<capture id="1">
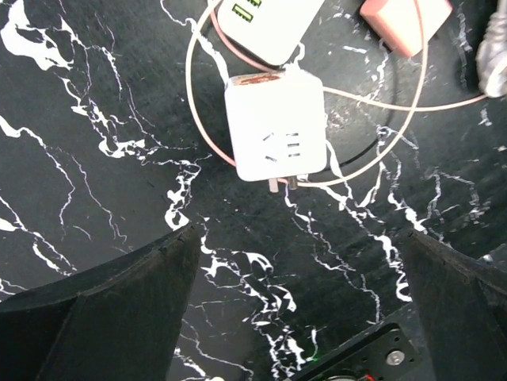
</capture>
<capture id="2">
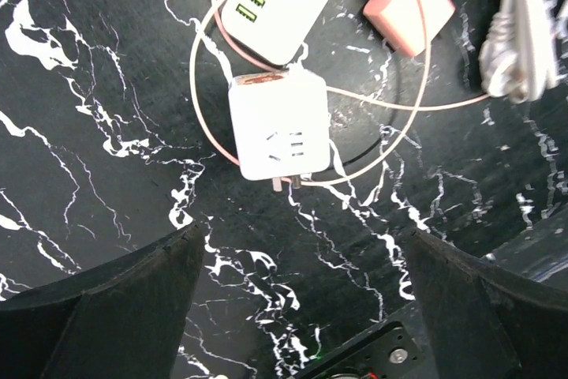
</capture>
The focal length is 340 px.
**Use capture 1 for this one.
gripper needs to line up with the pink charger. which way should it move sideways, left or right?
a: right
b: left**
a

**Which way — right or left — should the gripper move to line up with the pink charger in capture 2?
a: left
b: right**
b

